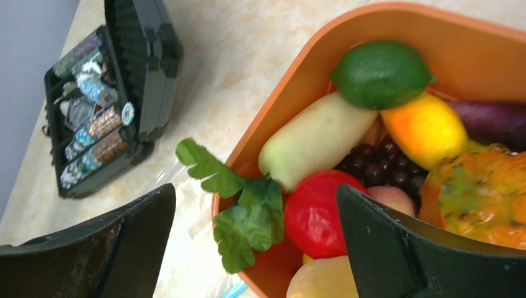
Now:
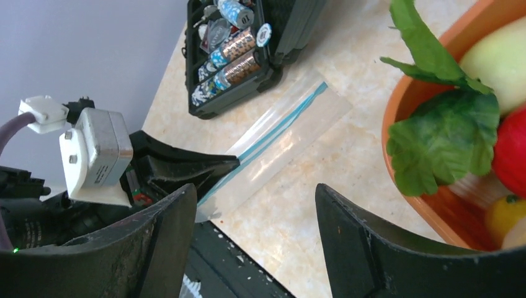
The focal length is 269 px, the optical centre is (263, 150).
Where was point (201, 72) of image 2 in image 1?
[69, 151]
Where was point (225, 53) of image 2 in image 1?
[91, 133]
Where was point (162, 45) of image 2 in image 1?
[20, 118]
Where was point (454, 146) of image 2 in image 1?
[260, 225]
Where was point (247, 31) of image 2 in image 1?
[111, 110]
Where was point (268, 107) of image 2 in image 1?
[146, 178]
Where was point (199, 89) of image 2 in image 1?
[67, 170]
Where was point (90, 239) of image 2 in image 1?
on the gripper
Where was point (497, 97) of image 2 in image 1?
[279, 185]
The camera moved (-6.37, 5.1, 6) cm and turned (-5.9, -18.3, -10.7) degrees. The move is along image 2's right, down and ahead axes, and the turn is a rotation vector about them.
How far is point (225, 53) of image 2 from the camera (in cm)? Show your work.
Same point in image 1: (91, 133)
Lens distortion: small
Without the rotation = (91, 133) rotated by (5.9, 18.3, 10.7) degrees = (200, 88)
Shift in y = 88 - 53 = 35 px
Pixels from centre = 88 - 150 = -62 px
Depth = (focal length * move down - pixels from centre * move ahead) / shift = (269 * 5.1 - (-62) * 6) / 35 = (1371.9 - (-372)) / 35 = 1743.9 / 35 = 49.8 cm
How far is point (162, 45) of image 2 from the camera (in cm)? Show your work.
Same point in image 1: (20, 118)
Lens distortion: small
Without the rotation = (20, 118) rotated by (5.9, 18.3, 10.7) degrees = (151, 68)
Shift in y = 68 - 45 = 23 px
Pixels from centre = 68 - 150 = -82 px
Depth = (focal length * move down - pixels from centre * move ahead) / shift = (269 * 5.1 - (-82) * 6) / 23 = (1371.9 - (-492)) / 23 = 1863.9 / 23 = 81.0 cm
